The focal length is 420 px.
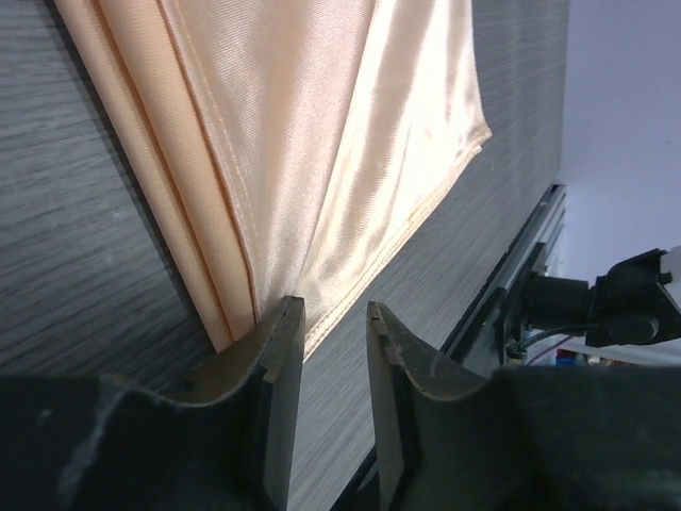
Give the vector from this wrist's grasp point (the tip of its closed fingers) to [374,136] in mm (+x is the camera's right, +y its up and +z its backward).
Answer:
(18, 71, -34)

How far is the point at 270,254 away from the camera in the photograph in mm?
138

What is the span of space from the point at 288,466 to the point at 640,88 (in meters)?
0.70

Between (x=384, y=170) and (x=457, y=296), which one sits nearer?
(x=384, y=170)

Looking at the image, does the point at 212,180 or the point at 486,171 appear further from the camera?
the point at 486,171

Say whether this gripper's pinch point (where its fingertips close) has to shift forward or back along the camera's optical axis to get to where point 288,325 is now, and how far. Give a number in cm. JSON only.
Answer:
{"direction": "back", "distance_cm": 3.3}

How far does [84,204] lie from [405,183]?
0.499 feet

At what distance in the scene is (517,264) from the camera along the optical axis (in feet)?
1.53

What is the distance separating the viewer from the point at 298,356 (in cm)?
13.0

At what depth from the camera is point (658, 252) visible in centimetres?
41.0

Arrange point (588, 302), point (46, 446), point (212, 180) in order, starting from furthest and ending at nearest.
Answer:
point (588, 302) → point (212, 180) → point (46, 446)

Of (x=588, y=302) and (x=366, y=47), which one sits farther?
(x=588, y=302)

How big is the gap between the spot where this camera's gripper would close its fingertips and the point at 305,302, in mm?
13

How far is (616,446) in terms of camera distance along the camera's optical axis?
0.03 meters

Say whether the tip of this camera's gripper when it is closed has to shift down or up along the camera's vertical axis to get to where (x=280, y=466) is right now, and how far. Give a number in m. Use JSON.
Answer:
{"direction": "down", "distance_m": 0.029}

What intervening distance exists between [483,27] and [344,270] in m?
0.23

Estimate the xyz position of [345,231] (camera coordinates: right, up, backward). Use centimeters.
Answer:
(0.2, 1.1, -17.2)

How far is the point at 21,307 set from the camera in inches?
3.36

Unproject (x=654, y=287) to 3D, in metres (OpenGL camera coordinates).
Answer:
(0.285, -0.027, -0.376)

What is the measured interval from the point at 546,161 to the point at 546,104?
77 millimetres

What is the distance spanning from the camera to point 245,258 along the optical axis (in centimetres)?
12.6

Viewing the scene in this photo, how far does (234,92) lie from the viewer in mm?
117

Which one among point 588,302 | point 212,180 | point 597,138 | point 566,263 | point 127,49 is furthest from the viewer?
point 566,263

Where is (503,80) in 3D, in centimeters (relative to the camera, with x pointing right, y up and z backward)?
(13.6, 14.9, -34.9)

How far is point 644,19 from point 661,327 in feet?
1.40

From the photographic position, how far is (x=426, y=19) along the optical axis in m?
0.21

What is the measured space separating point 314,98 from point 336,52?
23 millimetres
